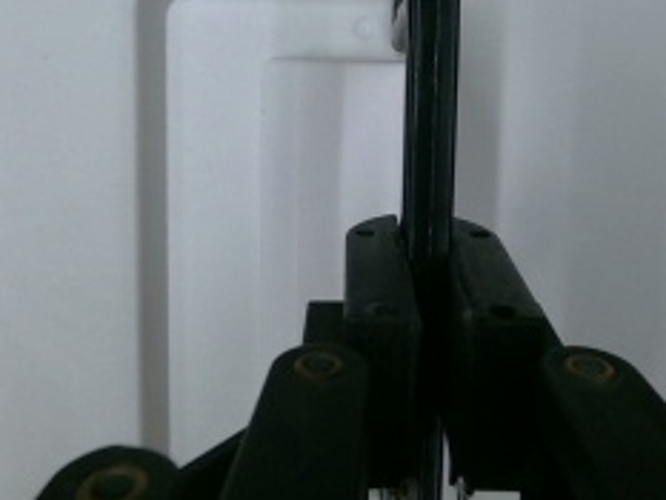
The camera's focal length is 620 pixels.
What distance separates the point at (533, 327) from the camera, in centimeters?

That's 7.4 cm.

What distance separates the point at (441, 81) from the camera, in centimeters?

That's 8.5 cm.

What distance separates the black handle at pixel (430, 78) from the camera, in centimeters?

That's 8.5 cm.

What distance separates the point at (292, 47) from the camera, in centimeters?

That's 12.8 cm.

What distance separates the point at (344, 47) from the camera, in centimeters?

That's 12.8 cm.

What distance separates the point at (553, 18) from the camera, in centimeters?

That's 12.9 cm.

